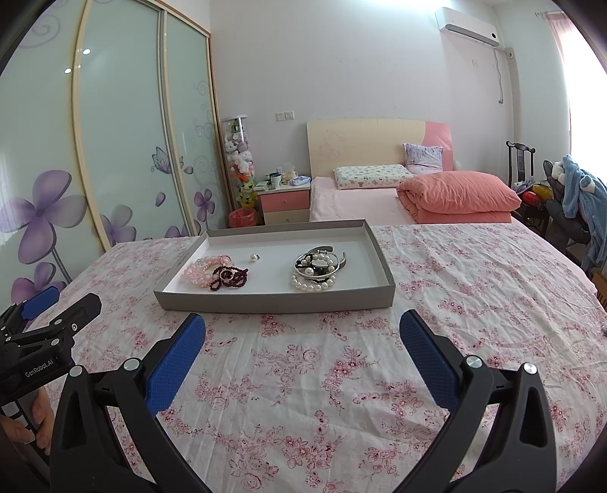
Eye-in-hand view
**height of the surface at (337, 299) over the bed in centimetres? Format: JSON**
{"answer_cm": 2}

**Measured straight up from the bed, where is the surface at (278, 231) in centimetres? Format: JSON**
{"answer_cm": 2}

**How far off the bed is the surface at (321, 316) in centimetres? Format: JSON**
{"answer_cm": 0}

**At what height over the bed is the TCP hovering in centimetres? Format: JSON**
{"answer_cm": 11}

